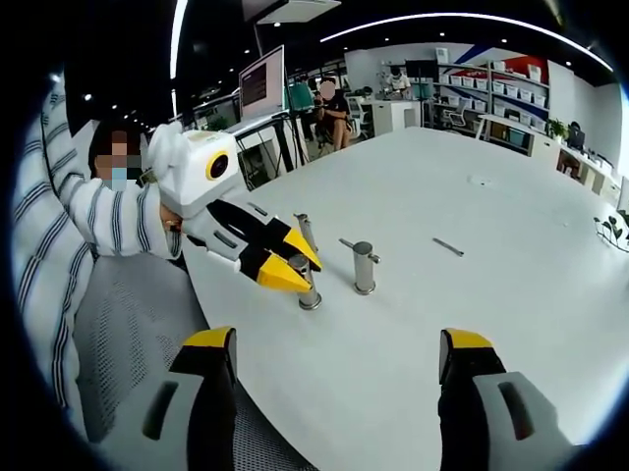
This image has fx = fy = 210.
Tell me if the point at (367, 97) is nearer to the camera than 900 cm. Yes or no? Yes
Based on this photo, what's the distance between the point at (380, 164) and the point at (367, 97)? 409.2 cm
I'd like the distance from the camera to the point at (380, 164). 53.7 cm
